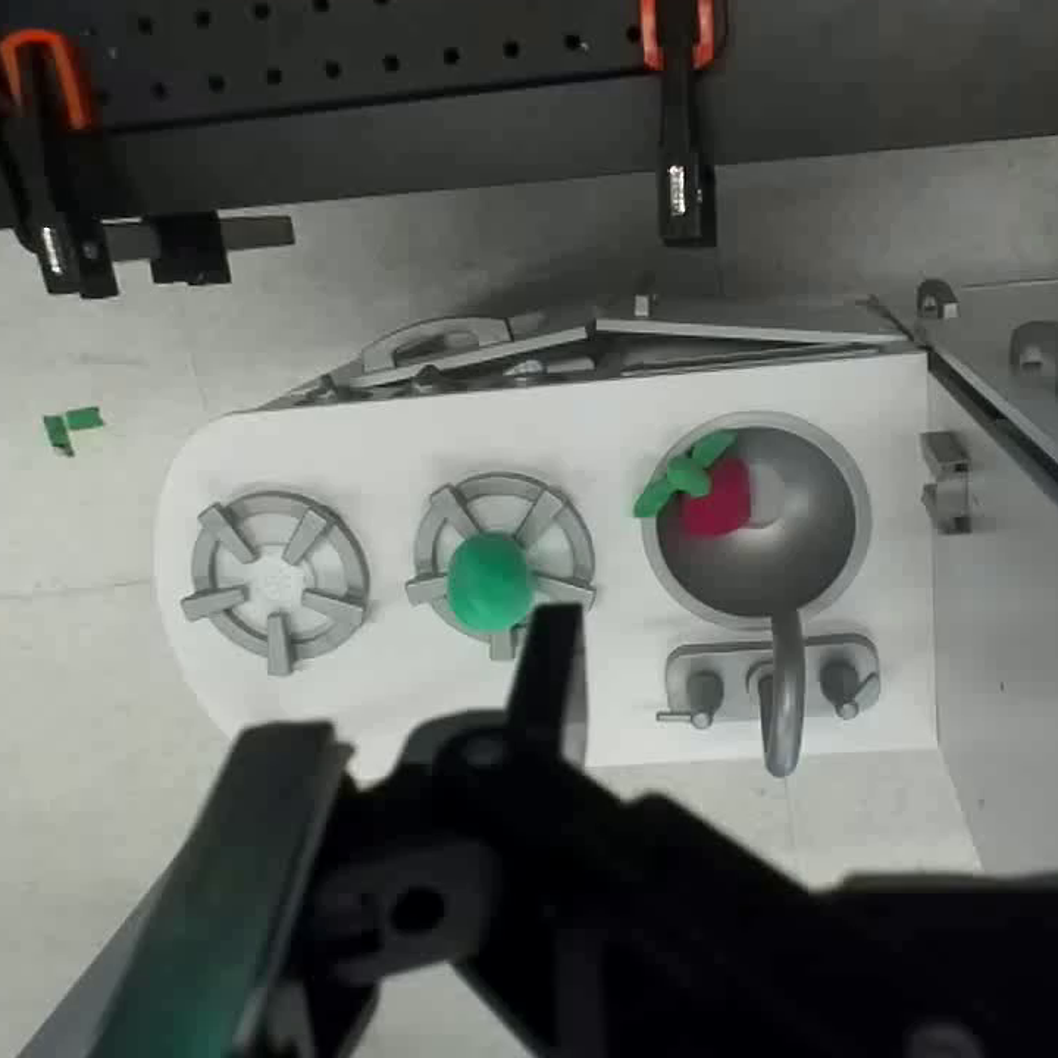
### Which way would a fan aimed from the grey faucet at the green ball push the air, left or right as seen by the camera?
Left.

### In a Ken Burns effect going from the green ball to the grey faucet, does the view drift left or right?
Right.

